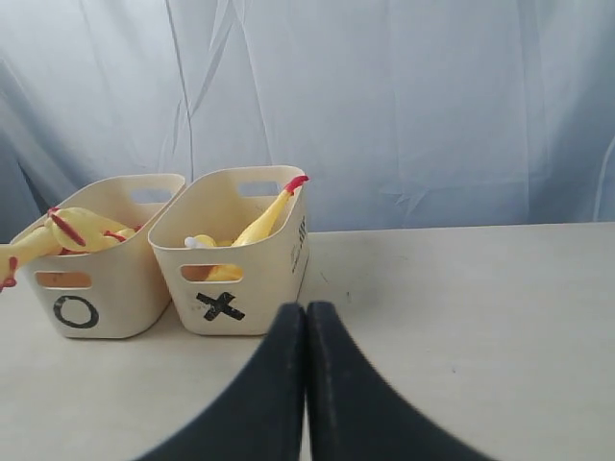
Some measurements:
In camera coordinates, the point at <253, 401> has a depth of 2.9 inches.
The picture puts the point at <89, 389> at a depth of 22.6 inches.
As the crow flies, the point at <544, 154> to the point at <253, 401> is 34.3 inches.
